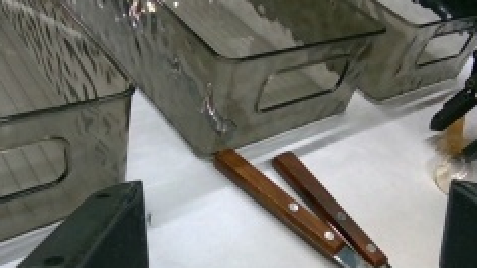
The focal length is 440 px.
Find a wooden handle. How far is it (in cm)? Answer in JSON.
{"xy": [288, 166], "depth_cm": 28.9}
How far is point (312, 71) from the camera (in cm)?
30.6
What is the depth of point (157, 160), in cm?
27.8
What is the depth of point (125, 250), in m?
0.09
